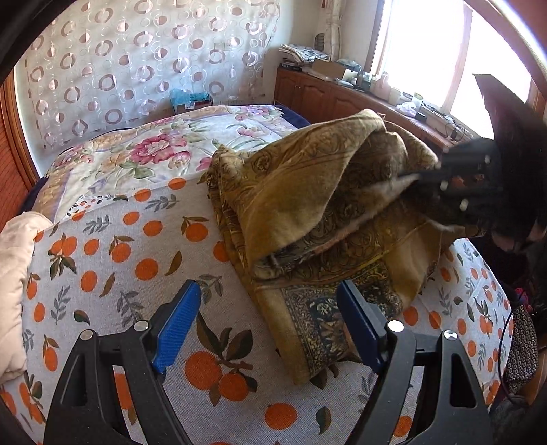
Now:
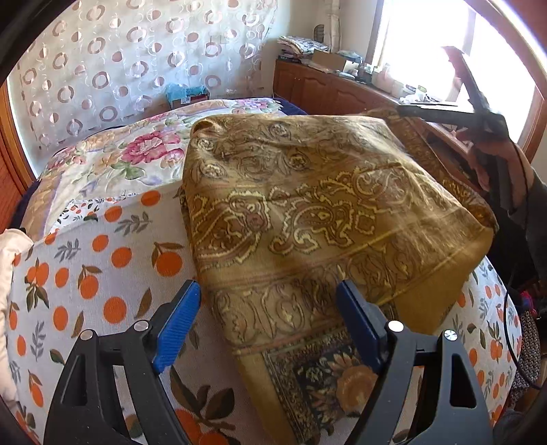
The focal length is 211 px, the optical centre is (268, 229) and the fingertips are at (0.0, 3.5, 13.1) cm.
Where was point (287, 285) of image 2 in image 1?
[299, 249]
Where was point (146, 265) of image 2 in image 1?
[176, 234]
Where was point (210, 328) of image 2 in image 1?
[233, 279]
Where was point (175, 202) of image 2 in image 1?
[200, 186]
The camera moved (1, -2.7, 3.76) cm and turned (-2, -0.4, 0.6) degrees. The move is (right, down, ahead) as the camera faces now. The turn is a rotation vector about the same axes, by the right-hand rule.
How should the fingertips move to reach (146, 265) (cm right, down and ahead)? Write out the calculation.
Same point in image 1: (176, 234)
Lens distortion: too large to triangulate
Depth by eye ≈ 13.0 cm
Right of the camera ≈ -8.7 cm
Down from the camera ≈ 2.6 cm
Offset = (right, down, depth) − fingertips = (-8.7, 2.6, 13.0) − (0.0, 3.5, 13.1) = (-8.7, -0.9, -0.1) cm
Between the fingers? no
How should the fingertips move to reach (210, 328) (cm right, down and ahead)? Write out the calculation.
Same point in image 1: (233, 279)
Lens distortion: too large to triangulate
Depth by eye ≈ 11.2 cm
Right of the camera ≈ -3.4 cm
Down from the camera ≈ 5.9 cm
Offset = (right, down, depth) − fingertips = (-3.4, 5.9, 11.2) − (0.0, 3.5, 13.1) = (-3.4, 2.4, -1.9) cm
Between the fingers? no
